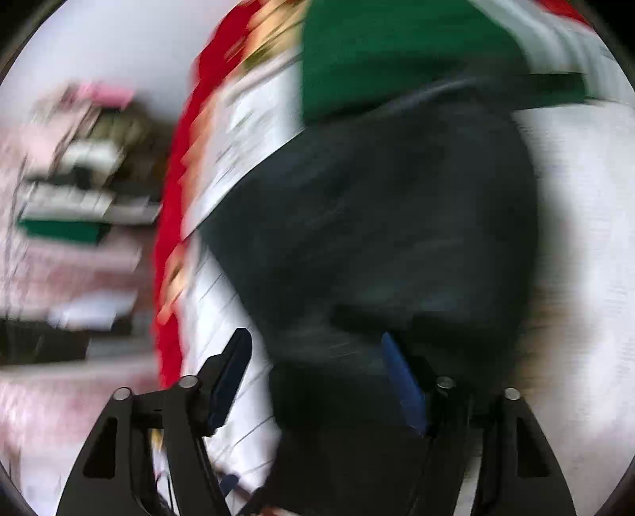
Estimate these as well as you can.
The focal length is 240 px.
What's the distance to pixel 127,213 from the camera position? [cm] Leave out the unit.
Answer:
101
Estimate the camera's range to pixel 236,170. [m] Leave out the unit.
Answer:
0.25
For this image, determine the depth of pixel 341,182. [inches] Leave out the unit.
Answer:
6
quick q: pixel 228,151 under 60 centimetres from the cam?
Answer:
Yep
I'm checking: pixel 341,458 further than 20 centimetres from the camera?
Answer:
Nope
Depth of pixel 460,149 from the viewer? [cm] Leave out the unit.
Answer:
11
